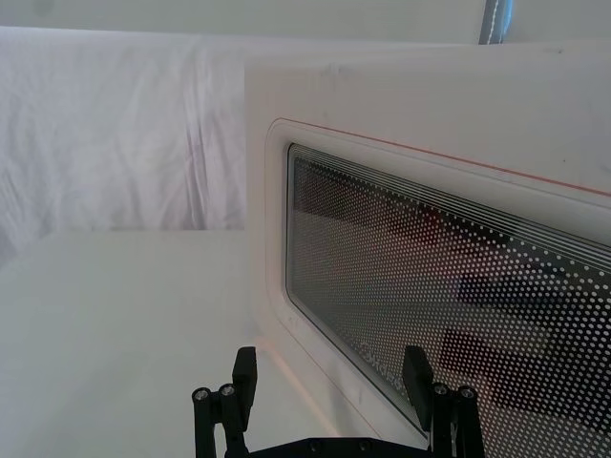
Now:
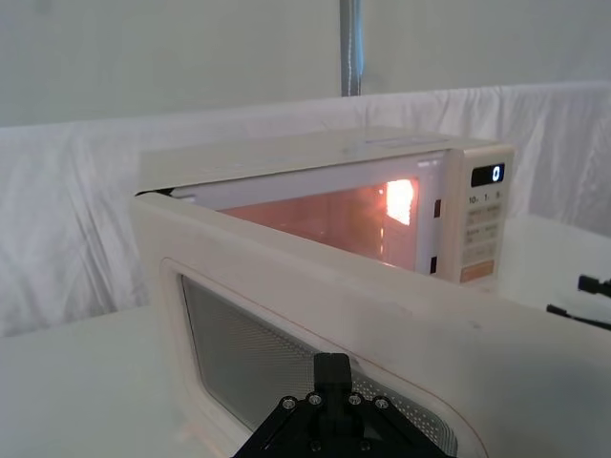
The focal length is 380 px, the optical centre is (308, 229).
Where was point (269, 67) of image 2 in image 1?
[401, 14]
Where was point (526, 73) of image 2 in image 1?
out of view
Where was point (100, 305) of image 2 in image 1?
[193, 224]
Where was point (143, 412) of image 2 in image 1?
[216, 317]
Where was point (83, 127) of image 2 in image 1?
[208, 40]
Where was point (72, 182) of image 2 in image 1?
[189, 94]
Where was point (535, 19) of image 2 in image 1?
out of view
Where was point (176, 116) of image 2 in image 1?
[298, 41]
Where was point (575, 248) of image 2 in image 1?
out of view
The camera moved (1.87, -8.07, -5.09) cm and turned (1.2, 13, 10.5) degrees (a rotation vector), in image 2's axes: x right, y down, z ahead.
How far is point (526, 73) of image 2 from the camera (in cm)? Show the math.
In image 1: out of view, so can't triangulate
Depth by eye ~ 114.5 cm
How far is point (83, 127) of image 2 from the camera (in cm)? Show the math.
In image 1: (208, 40)
Lens distortion: small
Corrected for the turn = (208, 40) rotated by (-1.2, -13, -10.5) degrees = (73, 63)
Shift in y = 63 - 127 = -64 px
Pixels from centre = 63 - 229 = -166 px
Depth = (focal length * move down - pixels from centre * move ahead) / shift = (380 * (-8.07) - (-166) * (-5.09)) / (-64) = (-3066.6 - 844.94) / (-64) = -3911.54 / (-64) = 61.1 cm
